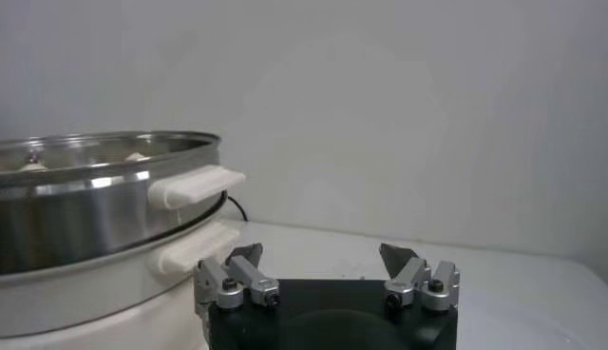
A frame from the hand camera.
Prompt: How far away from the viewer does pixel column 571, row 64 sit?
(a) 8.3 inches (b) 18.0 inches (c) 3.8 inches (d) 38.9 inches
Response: b

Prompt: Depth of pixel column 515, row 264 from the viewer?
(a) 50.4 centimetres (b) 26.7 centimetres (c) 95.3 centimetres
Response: a

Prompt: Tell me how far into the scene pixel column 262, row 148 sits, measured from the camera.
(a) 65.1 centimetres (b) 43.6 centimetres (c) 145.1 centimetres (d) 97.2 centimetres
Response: a

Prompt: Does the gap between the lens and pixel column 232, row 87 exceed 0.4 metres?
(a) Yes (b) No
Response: a

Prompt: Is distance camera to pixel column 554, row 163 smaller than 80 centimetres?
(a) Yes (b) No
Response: a

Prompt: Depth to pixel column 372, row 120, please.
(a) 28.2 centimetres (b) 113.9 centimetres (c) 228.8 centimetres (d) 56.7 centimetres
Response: d

